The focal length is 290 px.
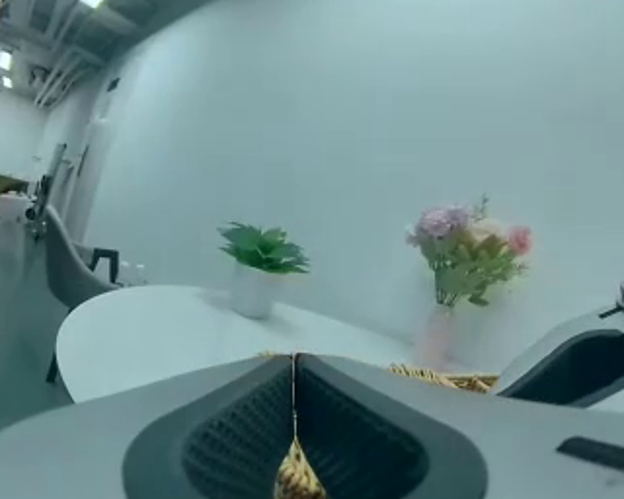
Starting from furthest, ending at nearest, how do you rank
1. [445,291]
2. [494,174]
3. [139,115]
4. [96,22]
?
[96,22] > [139,115] > [494,174] > [445,291]

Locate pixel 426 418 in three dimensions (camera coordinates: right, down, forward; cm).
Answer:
(2.7, 4.0, 6.4)

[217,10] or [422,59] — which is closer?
[422,59]

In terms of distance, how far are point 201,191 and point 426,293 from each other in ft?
3.205

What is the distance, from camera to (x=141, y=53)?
80.80 inches

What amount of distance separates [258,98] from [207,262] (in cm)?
69.4

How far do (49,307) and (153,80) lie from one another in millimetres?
1803

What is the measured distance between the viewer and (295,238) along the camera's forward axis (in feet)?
2.954

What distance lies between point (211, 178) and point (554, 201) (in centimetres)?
116.6

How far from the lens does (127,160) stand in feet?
5.740

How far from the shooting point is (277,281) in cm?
56.1

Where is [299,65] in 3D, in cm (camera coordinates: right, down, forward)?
(-4.2, -69.2, 97.7)

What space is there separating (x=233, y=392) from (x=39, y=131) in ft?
17.355

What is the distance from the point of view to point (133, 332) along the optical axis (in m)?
0.362

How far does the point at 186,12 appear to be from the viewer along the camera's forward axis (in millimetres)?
1678

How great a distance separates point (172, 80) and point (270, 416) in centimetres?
203.5

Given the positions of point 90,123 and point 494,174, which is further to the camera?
point 90,123

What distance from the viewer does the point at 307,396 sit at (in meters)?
0.104

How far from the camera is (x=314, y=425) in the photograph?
0.316ft

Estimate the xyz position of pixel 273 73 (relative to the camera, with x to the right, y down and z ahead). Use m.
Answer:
(-0.148, -0.708, 1.048)

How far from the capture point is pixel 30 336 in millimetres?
1257

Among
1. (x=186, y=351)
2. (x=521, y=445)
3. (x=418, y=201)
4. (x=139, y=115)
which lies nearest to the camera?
(x=521, y=445)
